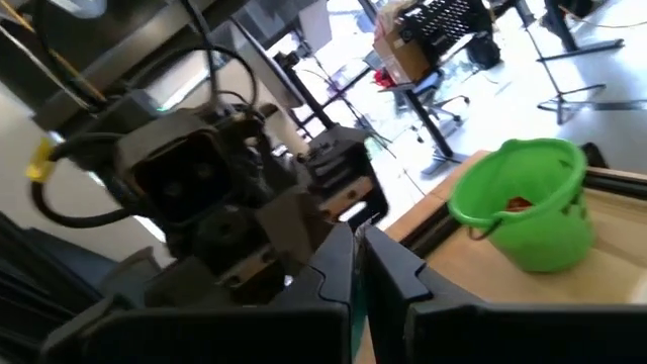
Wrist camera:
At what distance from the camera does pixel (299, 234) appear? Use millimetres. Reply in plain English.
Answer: It's about 168 millimeters away.
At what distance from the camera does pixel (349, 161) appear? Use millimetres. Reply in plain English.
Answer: It's about 202 millimeters away.
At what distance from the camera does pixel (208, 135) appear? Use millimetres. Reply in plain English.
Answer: It's about 169 millimeters away.
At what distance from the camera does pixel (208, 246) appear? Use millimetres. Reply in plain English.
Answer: It's about 173 millimeters away.
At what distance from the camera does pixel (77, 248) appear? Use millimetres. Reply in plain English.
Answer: It's about 2949 millimeters away.
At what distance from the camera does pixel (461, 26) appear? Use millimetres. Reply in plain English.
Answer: It's about 2127 millimeters away.
